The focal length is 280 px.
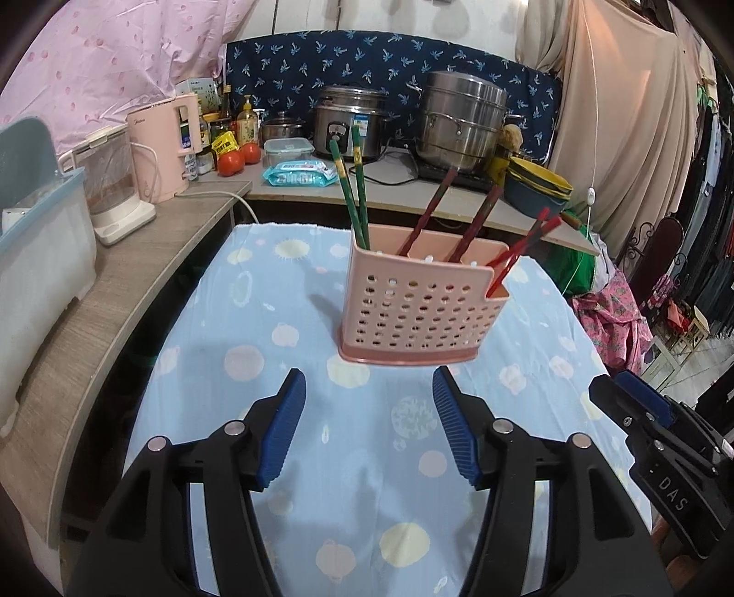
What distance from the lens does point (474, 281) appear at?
0.263m

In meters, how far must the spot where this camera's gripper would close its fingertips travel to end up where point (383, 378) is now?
0.194

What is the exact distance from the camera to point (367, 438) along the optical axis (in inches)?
10.25

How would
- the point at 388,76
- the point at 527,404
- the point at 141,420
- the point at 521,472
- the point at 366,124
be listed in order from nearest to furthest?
the point at 521,472
the point at 141,420
the point at 527,404
the point at 366,124
the point at 388,76

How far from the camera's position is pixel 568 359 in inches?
14.55

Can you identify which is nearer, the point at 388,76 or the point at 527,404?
the point at 527,404

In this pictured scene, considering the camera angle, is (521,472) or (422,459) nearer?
(521,472)

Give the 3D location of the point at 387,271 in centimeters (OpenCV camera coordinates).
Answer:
(1.8, -2.4, 24.9)

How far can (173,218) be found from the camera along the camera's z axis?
45.2 cm

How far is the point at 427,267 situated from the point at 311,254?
27.6 cm

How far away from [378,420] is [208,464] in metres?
0.243

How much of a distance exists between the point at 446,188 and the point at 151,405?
16.01 inches

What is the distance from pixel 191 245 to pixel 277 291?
184 millimetres

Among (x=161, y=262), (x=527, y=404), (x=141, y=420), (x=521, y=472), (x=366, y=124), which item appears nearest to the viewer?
(x=521, y=472)

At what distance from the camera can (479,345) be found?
0.350m

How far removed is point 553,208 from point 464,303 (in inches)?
27.49

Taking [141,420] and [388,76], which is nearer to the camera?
[141,420]

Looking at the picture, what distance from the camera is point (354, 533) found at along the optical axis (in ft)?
0.612

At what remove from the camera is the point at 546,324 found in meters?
0.428

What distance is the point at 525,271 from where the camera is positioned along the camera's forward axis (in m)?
0.551

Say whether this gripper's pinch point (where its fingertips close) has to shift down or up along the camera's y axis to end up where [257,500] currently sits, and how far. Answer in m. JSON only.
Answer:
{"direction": "down", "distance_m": 0.150}

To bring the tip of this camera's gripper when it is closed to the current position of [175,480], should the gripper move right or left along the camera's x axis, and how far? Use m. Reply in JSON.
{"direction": "left", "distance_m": 0.054}

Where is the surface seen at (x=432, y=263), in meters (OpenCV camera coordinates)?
(0.057, -0.030, 0.243)

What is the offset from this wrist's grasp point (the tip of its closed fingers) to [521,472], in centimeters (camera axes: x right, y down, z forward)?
(3.8, 0.9, -7.8)

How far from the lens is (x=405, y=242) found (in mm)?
294

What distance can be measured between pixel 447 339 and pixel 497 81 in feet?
3.814

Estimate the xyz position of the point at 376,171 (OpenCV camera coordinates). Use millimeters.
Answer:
(27, -400, 828)
